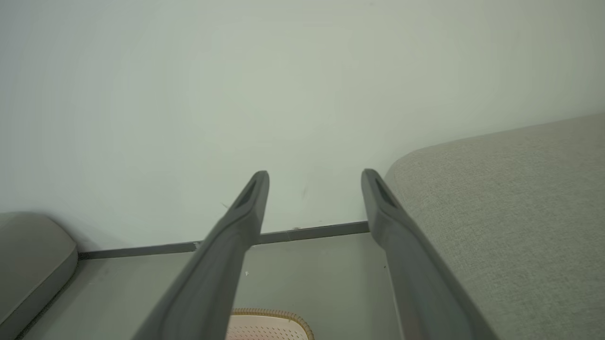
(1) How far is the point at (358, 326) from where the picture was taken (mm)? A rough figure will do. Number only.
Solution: 513
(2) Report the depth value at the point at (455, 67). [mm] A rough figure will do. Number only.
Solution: 437
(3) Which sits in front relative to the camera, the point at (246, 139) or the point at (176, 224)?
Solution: point at (246, 139)
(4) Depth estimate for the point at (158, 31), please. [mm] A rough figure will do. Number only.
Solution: 470
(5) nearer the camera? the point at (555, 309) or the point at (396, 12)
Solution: point at (555, 309)
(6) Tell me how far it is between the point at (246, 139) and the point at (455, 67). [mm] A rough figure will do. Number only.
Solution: 470
